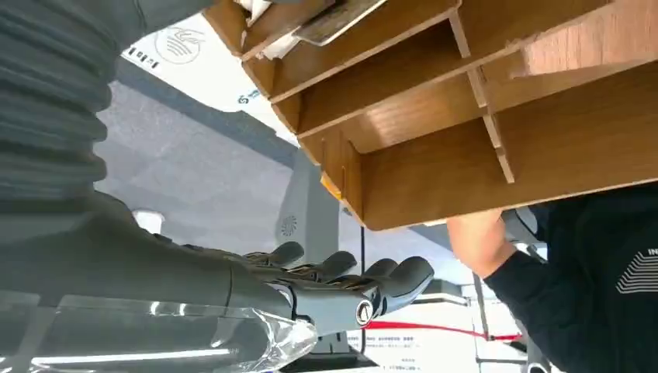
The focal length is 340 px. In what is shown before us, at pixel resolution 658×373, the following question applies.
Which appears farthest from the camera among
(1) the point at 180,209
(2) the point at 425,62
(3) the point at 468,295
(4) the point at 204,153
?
(3) the point at 468,295

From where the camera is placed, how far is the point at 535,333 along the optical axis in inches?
23.38

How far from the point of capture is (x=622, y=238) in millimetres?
587

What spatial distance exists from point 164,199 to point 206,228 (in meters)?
0.65

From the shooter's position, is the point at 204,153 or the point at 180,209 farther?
the point at 180,209

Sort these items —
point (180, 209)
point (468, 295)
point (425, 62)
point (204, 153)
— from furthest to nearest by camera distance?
point (468, 295), point (180, 209), point (204, 153), point (425, 62)

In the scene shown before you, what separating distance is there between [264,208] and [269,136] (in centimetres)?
100.8

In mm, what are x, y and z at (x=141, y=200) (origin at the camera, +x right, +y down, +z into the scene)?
(-1448, 87, 2573)

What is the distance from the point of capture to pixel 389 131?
0.23 metres

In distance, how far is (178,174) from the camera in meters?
2.18

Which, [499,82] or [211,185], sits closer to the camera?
[499,82]

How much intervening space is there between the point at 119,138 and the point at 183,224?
1.37 metres

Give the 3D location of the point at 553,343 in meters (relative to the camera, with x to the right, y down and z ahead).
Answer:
(0.387, 0.266, 0.573)

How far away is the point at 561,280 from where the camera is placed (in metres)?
0.59

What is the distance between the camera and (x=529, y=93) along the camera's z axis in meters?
0.19

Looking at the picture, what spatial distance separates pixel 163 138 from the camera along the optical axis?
1821 mm

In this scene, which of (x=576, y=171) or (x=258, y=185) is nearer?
(x=576, y=171)

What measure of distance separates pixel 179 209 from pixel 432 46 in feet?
9.41

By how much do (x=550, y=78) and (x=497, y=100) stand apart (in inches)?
1.10

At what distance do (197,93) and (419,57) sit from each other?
0.606 feet

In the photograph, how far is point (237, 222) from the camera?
9.667 ft

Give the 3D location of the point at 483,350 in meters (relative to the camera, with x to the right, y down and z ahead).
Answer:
(2.215, 2.339, 4.811)

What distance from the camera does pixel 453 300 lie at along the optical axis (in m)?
5.04
